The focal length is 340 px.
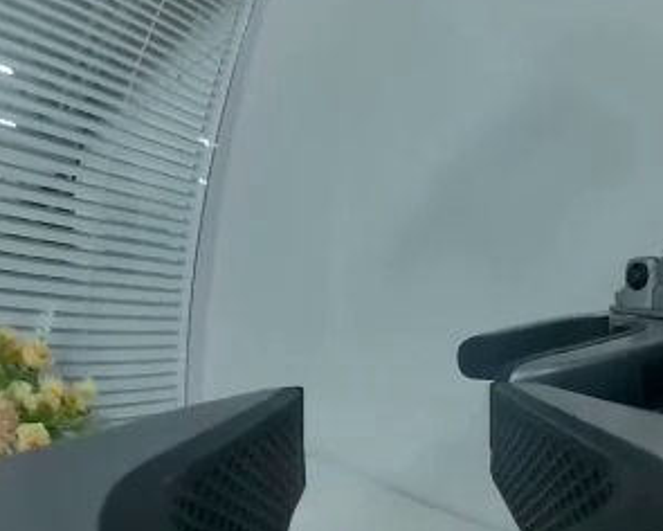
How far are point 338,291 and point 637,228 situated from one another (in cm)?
60.0

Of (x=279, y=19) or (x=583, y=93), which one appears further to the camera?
(x=279, y=19)

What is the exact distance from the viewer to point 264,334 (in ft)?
2.199

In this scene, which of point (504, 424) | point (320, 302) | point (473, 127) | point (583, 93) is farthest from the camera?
point (320, 302)

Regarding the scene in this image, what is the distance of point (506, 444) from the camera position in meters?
0.082

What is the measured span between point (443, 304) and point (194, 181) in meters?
0.491

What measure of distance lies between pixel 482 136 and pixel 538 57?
0.625ft

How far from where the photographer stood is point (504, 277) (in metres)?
0.520

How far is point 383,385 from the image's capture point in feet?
2.236

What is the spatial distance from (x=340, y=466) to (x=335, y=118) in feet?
2.617

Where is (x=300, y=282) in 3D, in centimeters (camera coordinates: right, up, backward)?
(-6.6, -3.6, -72.2)

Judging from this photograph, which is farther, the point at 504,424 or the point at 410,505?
the point at 410,505

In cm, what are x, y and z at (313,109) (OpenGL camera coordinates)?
(-5.0, 34.3, -70.7)

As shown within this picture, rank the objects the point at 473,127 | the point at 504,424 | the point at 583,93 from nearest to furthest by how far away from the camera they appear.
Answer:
the point at 504,424
the point at 583,93
the point at 473,127

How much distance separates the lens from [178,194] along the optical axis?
55.2 centimetres

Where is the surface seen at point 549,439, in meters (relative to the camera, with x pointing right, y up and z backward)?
(0.047, -0.042, -0.063)

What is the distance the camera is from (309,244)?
2.396ft

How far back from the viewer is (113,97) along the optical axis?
457 millimetres

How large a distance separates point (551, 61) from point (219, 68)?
0.619 m

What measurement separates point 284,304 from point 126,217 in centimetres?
33.3

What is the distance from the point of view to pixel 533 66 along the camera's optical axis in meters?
0.478

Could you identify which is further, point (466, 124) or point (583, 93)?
point (466, 124)

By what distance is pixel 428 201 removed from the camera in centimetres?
62.6
